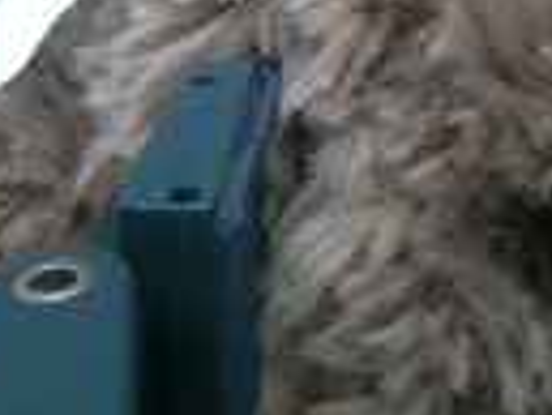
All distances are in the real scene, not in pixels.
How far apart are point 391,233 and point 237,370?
0.067ft

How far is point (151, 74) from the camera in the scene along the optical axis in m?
0.12

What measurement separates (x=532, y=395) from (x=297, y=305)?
0.98 inches

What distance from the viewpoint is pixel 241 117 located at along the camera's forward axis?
9.6 centimetres

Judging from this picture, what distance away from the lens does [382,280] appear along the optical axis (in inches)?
3.64

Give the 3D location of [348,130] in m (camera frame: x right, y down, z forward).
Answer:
(0.008, -0.008, 0.098)

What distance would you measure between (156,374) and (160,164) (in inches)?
0.75

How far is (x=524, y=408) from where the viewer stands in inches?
3.61

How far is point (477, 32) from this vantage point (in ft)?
0.31

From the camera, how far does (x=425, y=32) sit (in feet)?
0.33

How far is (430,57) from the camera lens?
96mm

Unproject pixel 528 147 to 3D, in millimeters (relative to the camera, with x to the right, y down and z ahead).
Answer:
(26, -6, 92)

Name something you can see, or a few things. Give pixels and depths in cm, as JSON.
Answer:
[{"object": "plush", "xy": [468, 168], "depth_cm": 9.3}]

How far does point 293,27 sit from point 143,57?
2.4 centimetres

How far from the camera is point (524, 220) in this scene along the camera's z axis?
95 mm
